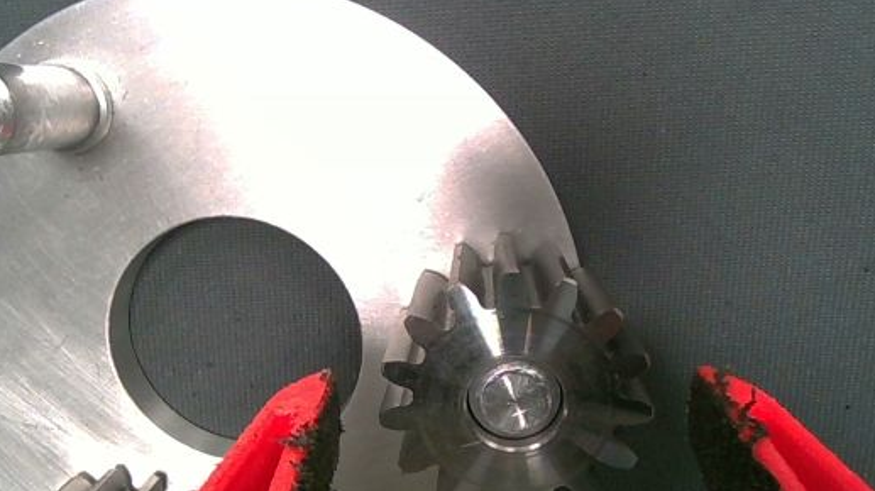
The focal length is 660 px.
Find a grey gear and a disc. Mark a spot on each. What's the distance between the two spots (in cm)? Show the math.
Grey gear: pixel (515, 397), depth ~ 9.3 cm
Disc: pixel (253, 126), depth ~ 11.6 cm
Offset in the image plane ~ 6.2 cm
Depth offset = 11.6 - 9.3 = 2.3 cm
Total distance = sqrt(offset in the image plane**2 + depth offset**2) = sqrt(6.2**2 + 2.3**2) = 6.6 cm
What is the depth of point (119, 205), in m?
0.119
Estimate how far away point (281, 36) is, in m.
0.113
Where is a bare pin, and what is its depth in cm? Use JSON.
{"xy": [7, 105], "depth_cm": 9.1}
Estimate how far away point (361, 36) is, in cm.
11.3
